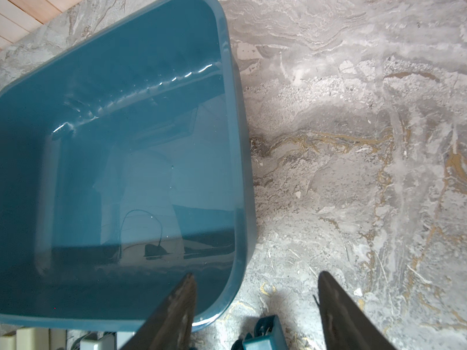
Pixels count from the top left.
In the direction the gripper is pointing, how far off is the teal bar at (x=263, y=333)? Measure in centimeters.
Close to 2.6 centimeters.
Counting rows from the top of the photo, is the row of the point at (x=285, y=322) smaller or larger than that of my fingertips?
The row number is larger for the point at (x=285, y=322).
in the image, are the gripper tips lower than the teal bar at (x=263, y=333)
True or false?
False.
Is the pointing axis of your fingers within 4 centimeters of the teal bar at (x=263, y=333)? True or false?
false
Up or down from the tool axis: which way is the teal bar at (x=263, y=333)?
It's down.
